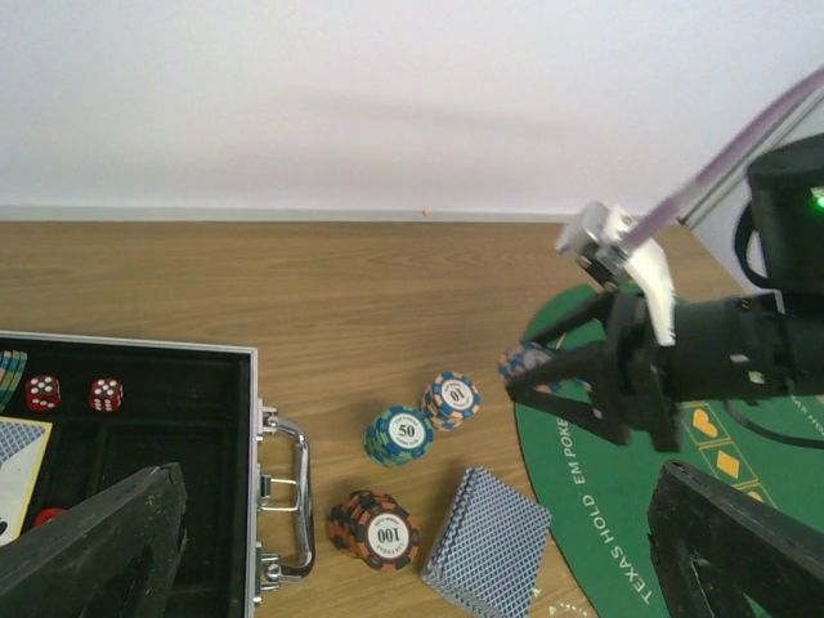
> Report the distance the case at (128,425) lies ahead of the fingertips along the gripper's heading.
7.2 in forward.
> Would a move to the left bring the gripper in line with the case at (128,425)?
Yes.
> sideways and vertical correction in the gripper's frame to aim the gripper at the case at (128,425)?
7.0 in left and 5.0 in down.
